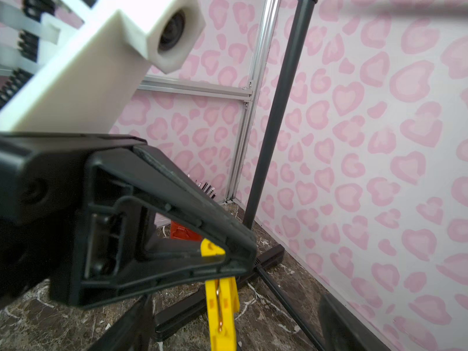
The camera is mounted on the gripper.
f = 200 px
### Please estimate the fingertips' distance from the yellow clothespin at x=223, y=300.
0.9 centimeters

